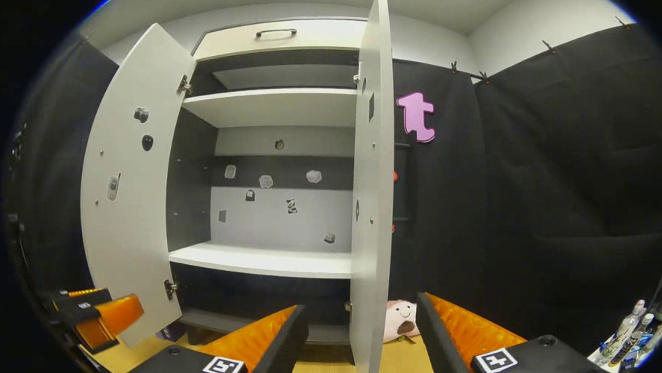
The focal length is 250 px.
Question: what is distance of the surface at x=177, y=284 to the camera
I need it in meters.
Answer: 0.529 m, roughly.

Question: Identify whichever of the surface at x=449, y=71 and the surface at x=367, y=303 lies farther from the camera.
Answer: Probably the surface at x=449, y=71.

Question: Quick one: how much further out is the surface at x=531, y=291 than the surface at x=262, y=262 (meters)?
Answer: My estimate is 0.146 m.

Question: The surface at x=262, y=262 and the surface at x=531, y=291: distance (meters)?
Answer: 1.146 m or so.

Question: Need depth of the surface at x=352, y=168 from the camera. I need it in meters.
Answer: About 0.862 m from the camera.

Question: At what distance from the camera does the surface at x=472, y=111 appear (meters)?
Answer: Maybe 1.143 m.

